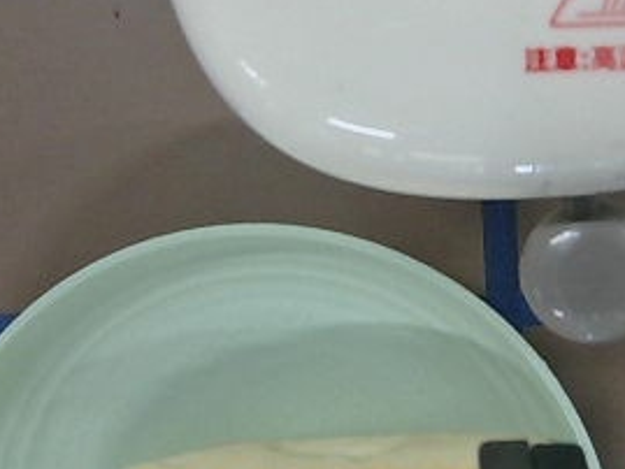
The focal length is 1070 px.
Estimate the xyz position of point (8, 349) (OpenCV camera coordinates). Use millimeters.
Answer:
(-84, 31, 322)

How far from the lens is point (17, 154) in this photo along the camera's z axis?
13.12 inches

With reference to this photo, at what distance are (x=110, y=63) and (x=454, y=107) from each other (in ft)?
0.618

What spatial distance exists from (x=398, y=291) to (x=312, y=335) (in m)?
0.030

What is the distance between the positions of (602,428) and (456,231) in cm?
7.4

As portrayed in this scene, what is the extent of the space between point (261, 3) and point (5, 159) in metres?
0.195

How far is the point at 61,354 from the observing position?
33.0cm

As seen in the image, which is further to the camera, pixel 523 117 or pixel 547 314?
pixel 547 314

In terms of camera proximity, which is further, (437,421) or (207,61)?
(437,421)

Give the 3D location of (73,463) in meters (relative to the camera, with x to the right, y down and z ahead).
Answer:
(-0.070, 0.068, 0.344)

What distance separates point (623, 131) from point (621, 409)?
7.33 inches

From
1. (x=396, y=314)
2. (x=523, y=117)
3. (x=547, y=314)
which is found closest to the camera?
(x=523, y=117)

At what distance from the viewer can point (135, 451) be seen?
13.45 inches

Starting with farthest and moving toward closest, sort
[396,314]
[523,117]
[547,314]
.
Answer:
[396,314] > [547,314] > [523,117]

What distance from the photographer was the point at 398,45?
0.507 ft

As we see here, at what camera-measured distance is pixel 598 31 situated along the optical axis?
0.486 ft

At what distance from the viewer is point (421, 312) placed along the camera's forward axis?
0.315 m

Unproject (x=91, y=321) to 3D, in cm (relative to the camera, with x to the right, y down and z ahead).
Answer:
(-6.2, 2.4, 32.5)

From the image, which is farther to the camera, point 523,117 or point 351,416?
point 351,416

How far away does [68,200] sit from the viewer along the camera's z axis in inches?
13.13

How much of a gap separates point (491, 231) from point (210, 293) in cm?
8.4

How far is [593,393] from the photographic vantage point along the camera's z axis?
0.319 m

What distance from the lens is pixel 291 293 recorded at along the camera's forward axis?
0.320m
